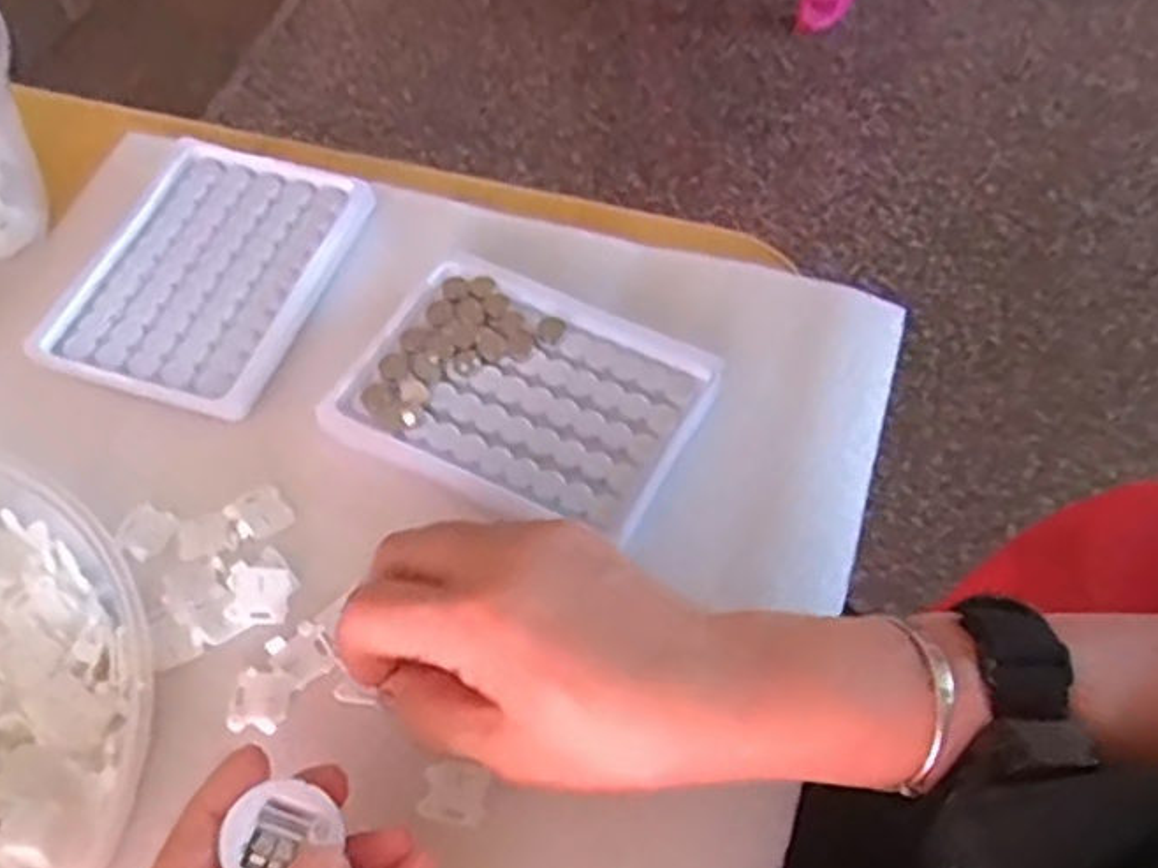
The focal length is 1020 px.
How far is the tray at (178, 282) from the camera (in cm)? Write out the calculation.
Endpoints: (26, 350), (374, 196)
Physical size ≈ 16.1 cm
Size in the image = √((374 − 26)² + (350 − 196)²) = 381 px
Depth = focal length × physical size ÷ size in the image = 1020 × 16.1 ÷ 381 = 43.1 cm
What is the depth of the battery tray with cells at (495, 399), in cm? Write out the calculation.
Endpoints: (371, 342), (673, 466)
Physical size ≈ 12.7 cm
Size in the image = √((673 − 371)² + (466 − 342)²) = 326 px
Depth = focal length × physical size ÷ size in the image = 1020 × 12.7 ÷ 326 = 39.7 cm
